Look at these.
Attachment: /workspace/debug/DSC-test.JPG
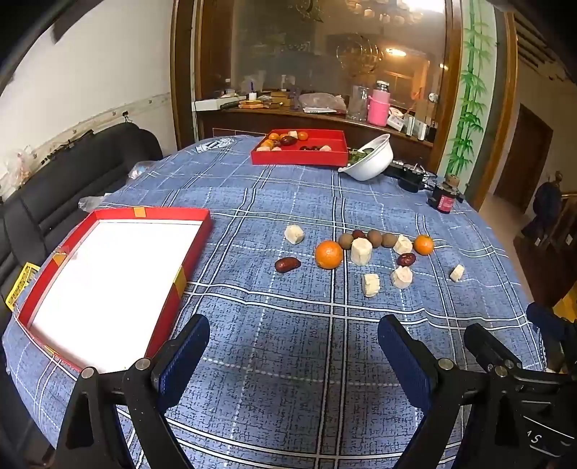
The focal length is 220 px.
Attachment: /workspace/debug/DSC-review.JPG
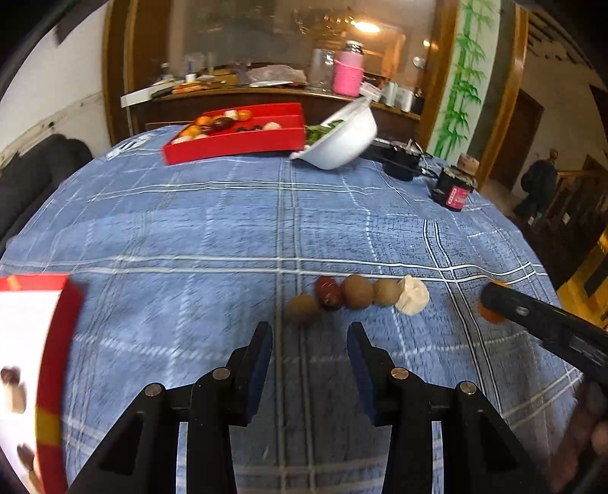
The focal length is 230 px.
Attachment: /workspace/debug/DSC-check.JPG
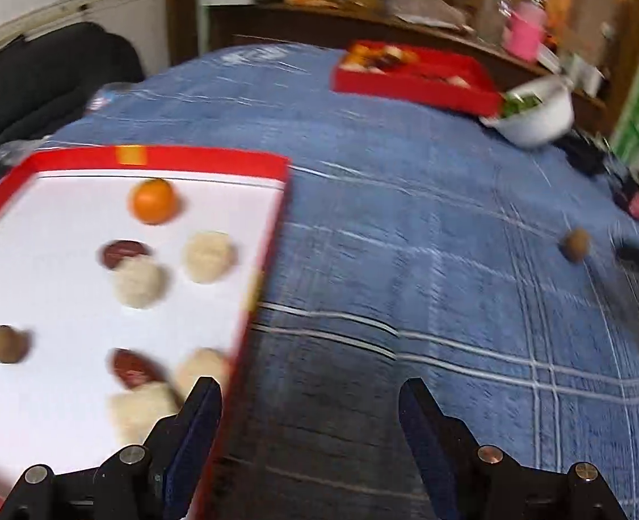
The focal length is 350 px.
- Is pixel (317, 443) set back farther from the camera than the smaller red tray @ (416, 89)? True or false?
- False.
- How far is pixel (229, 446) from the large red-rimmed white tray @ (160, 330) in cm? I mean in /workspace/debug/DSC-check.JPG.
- Approximately 7.0 cm.
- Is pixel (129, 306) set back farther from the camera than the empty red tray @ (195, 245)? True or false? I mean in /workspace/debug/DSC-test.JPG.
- False.
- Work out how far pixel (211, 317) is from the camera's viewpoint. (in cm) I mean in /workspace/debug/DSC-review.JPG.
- Approximately 15.0 cm.
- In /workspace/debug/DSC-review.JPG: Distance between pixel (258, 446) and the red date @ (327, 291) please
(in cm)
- Approximately 11.1 cm.
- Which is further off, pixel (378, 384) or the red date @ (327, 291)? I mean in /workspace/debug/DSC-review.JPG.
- The red date @ (327, 291).
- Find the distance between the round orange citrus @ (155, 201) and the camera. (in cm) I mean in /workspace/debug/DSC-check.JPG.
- Approximately 20.6 cm.
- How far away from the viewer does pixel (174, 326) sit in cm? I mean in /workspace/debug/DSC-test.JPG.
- Approximately 19.9 cm.
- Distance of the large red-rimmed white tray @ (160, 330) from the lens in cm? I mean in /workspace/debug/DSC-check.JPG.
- Approximately 16.5 cm.
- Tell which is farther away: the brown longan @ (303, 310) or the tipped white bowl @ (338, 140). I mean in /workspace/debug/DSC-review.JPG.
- The tipped white bowl.
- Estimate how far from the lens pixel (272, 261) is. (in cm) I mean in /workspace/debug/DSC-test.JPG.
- Approximately 27.5 cm.
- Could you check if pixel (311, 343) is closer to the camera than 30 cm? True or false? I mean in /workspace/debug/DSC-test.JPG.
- True.
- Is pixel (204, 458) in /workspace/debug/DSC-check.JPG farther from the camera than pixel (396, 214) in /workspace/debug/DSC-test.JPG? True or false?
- False.
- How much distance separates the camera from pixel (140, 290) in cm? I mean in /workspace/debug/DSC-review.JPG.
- Approximately 15.4 cm.
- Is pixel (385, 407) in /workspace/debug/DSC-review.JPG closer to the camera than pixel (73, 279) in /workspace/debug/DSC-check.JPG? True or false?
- True.
